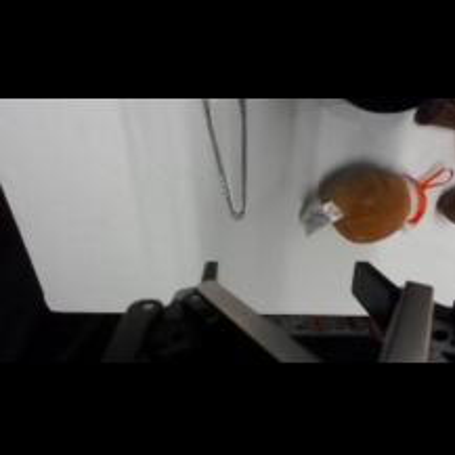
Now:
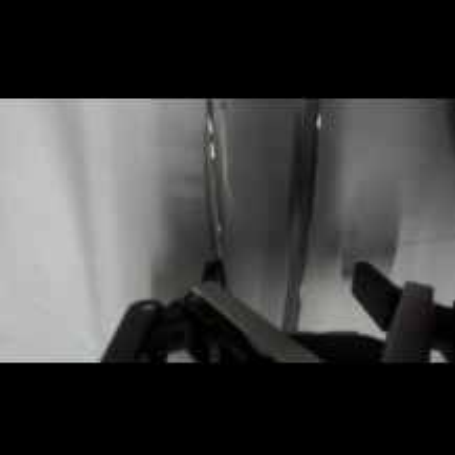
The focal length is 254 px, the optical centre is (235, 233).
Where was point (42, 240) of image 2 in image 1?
[134, 120]
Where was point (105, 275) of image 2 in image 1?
[162, 137]
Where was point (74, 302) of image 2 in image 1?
[149, 151]
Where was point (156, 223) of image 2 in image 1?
[182, 109]
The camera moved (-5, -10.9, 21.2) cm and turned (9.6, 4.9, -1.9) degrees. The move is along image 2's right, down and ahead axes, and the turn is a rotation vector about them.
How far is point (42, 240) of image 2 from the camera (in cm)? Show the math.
Match in image 1: (134, 120)
Lens distortion: small
Without the rotation = (134, 120) rotated by (-9.6, -4.9, 1.9) degrees = (118, 161)
Shift in y = 161 - 240 = -79 px
Pixels from centre = 161 - 233 = -72 px
Depth = (focal length · move down - pixels from centre · move ahead) / shift = (254 · (-10.9) - (-72) · 21.2) / (-79) = (-2768.6 - (-1526.4)) / (-79) = -1242.2 / (-79) = 15.7 cm
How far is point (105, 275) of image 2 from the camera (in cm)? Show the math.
Match in image 1: (162, 137)
Lens distortion: small
Without the rotation = (162, 137) rotated by (-9.6, -4.9, 1.9) degrees = (144, 179)
Shift in y = 179 - 275 = -96 px
Pixels from centre = 179 - 233 = -54 px
Depth = (focal length · move down - pixels from centre · move ahead) / shift = (254 · (-10.9) - (-54) · 21.2) / (-96) = (-2768.6 - (-1144.8)) / (-96) = -1623.8 / (-96) = 16.9 cm
